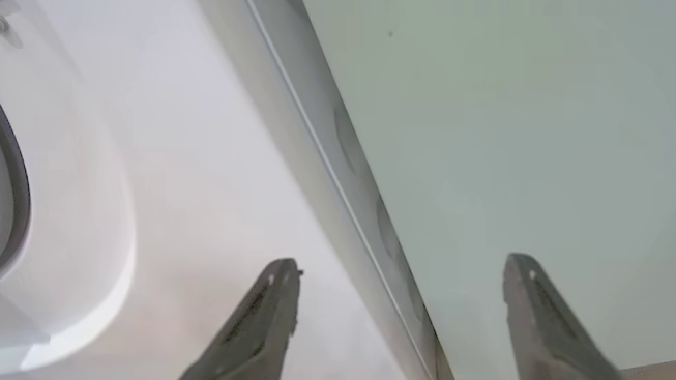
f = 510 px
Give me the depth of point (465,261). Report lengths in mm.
I'd say 312 mm.
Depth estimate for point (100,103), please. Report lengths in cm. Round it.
Close to 25 cm.
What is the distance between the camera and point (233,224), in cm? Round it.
That's 30 cm.
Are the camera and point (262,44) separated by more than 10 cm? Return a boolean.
true
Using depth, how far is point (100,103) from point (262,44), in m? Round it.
approx 0.08 m
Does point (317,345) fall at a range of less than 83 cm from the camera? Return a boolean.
true
